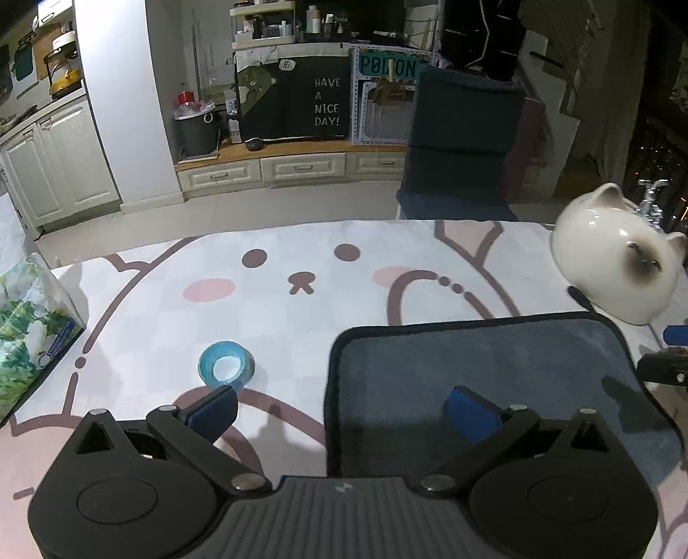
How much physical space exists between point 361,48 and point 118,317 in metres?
1.669

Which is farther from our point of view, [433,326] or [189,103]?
[189,103]

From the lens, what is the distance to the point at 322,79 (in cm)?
135.6

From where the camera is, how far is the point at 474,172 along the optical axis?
93.3cm

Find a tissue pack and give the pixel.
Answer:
[30, 327]

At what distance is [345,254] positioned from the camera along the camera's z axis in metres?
0.300

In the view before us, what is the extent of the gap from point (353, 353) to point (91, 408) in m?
0.217

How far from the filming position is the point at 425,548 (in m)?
0.041

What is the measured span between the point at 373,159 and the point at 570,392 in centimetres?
177.3

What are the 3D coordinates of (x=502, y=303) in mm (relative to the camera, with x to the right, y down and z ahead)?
(146, -10, 270)

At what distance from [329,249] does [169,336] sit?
166 millimetres

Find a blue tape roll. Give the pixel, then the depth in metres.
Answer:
(226, 368), 0.216 metres

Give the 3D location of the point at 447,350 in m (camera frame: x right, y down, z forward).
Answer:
(0.077, 0.027, 0.228)

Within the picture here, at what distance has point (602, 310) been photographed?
0.272 meters

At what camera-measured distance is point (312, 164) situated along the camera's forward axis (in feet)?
5.500

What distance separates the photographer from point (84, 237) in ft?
4.988

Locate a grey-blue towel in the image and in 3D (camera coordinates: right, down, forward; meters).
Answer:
[486,366], at (0.106, 0.038, 0.220)

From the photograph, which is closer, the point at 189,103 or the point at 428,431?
the point at 428,431

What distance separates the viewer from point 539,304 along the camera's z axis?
0.272 meters

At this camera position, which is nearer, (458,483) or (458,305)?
(458,483)
